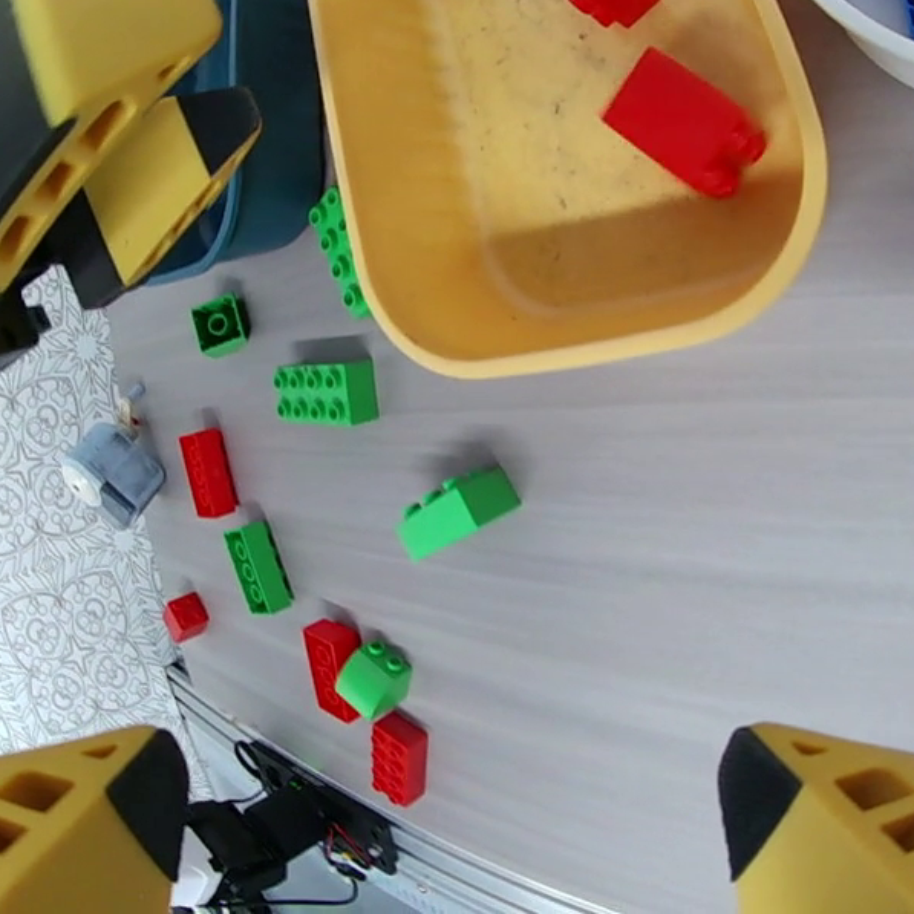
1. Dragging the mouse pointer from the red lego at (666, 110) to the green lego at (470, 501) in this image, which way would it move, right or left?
left
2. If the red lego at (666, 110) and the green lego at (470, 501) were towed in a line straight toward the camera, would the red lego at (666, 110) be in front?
yes
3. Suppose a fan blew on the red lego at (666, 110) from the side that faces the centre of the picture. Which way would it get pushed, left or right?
right
